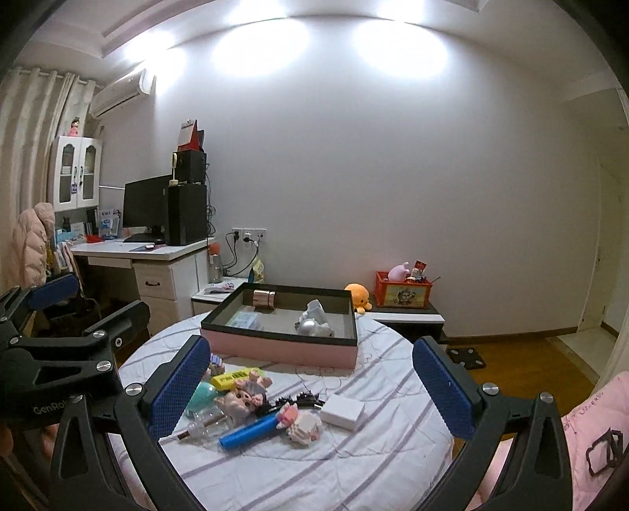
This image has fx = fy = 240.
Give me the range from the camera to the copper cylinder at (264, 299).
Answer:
57.1cm.
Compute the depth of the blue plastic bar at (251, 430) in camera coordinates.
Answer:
23.1cm.
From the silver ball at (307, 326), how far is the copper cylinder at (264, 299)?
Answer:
17.0cm.
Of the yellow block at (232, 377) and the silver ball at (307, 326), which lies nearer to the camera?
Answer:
The yellow block.
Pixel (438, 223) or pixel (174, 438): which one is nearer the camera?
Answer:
Pixel (174, 438).
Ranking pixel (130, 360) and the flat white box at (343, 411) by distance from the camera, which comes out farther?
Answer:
Pixel (130, 360).
